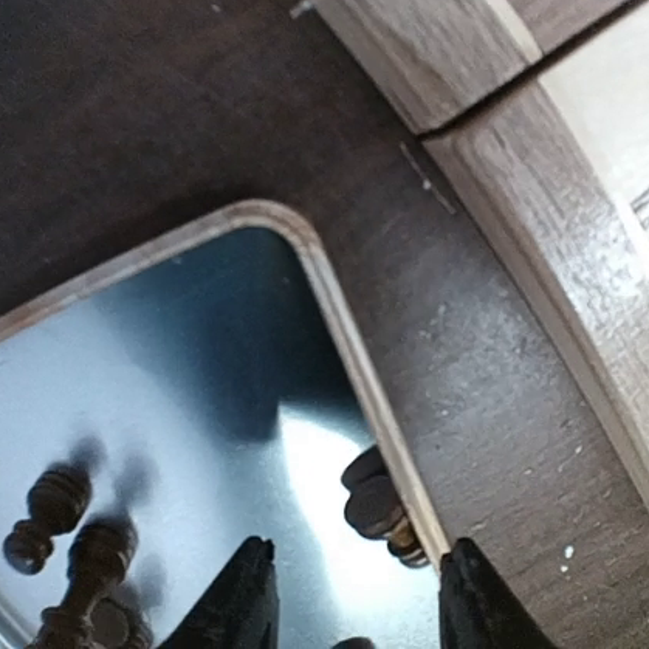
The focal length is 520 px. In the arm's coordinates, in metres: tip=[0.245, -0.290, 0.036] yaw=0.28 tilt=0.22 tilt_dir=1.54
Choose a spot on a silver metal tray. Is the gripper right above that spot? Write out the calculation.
Silver metal tray: pixel (200, 369)
Spot straight below the gripper: (351, 487)
Offset right in the picture ~ -0.034 m
Offset up in the picture ~ 0.032 m
Picture right, in the arm's axes = (cos(yaw), sin(yaw)) = (cos(0.28), sin(0.28)) = (0.961, 0.276)
Picture up, in the arm's axes = (-sin(yaw), cos(yaw)) = (-0.276, 0.961)
Move = offset right * picture right + offset up * picture up = -0.034 * (0.961, 0.276) + 0.032 * (-0.276, 0.961) = (-0.042, 0.021) m
New position = tip + move = (0.245, -0.290) + (-0.042, 0.021) = (0.203, -0.269) m
Distance to move = sqrt((-0.042)**2 + 0.021**2) = 0.047 m
Lined up (within 0.02 m)? 0.047 >= 0.02, so no
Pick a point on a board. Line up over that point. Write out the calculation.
Board: pixel (646, 183)
Spot straight below the gripper: (351, 487)
Offset right in the picture ~ 0.051 m
Offset up in the picture ~ 0.074 m
Picture right, in the arm's axes = (cos(yaw), sin(yaw)) = (cos(0.28), sin(0.28)) = (0.961, 0.276)
Picture up, in the arm's axes = (-sin(yaw), cos(yaw)) = (-0.276, 0.961)
Move = offset right * picture right + offset up * picture up = 0.051 * (0.961, 0.276) + 0.074 * (-0.276, 0.961) = (0.029, 0.085) m
New position = tip + move = (0.245, -0.290) + (0.029, 0.085) = (0.274, -0.205) m
Distance to move = sqrt(0.029**2 + 0.085**2) = 0.090 m
Lined up already (within 0.02 m)? 0.090 >= 0.02, so no
